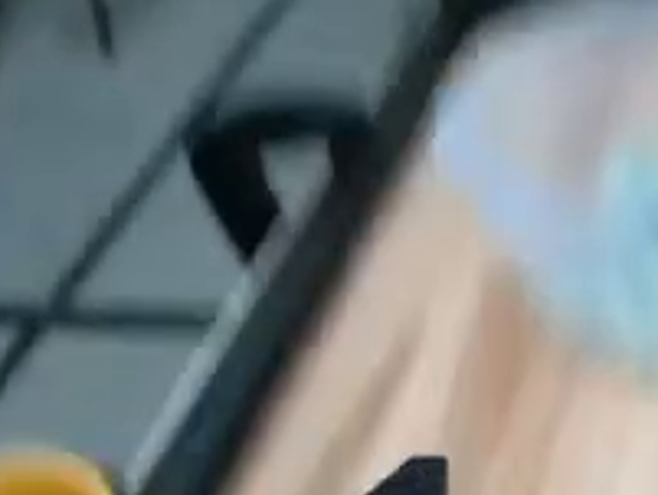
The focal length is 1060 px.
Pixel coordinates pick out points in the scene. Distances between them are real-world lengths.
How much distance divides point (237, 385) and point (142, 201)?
6.005 feet

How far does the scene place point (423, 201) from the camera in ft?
1.464

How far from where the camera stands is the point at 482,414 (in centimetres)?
34.4

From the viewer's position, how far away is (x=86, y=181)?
232.2 centimetres

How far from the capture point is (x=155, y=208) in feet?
7.012

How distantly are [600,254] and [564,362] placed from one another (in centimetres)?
5.1

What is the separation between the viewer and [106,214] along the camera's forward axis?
7.179ft

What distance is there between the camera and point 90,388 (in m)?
1.794

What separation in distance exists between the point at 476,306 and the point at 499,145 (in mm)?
85

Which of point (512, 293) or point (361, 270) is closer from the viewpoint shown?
point (512, 293)

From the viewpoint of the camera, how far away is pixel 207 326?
5.851 ft

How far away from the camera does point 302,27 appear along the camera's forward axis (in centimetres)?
247.3

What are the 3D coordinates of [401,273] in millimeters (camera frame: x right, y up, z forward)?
(29, -10, 417)

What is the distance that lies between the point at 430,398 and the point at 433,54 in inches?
8.43

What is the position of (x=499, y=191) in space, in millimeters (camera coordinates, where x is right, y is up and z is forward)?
(47, 15, 288)

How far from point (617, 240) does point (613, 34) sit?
7.2 cm

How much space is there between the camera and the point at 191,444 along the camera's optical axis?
1.216 ft

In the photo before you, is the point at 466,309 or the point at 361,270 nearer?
the point at 466,309

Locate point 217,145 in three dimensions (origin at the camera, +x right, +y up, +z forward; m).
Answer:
(-0.047, 0.044, 0.484)

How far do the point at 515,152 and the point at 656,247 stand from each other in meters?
0.051
